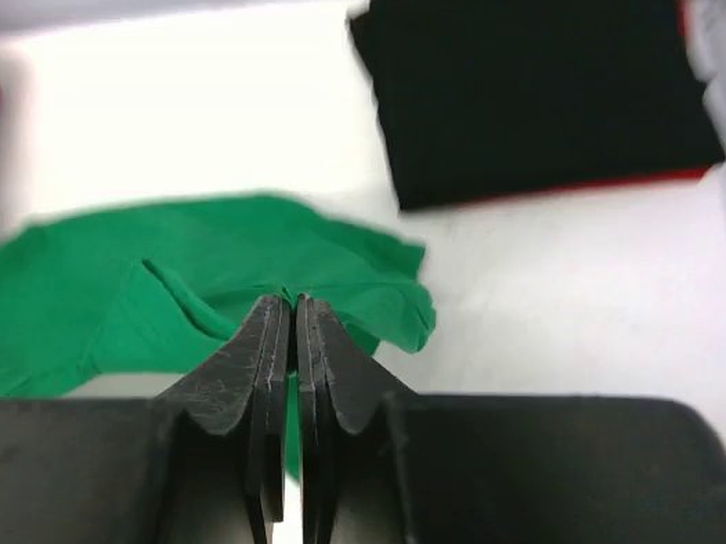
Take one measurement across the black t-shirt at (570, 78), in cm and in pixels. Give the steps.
Actual size ≈ 27.2 cm
Endpoints: (377, 117), (686, 56)
Apparent size = √((686 - 377)² + (117 - 56)²) = 315 px
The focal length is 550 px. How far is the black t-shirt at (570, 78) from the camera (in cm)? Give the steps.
Distance from the camera = focal length · actual size / apparent size = 550 · 27.2 / 315 = 47.5 cm
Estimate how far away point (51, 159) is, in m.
0.59
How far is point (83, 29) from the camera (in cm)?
62.8
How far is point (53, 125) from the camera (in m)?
0.60
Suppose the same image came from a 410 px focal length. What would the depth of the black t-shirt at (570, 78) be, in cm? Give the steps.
Distance from the camera = focal length · actual size / apparent size = 410 · 27.2 / 315 = 35.4 cm
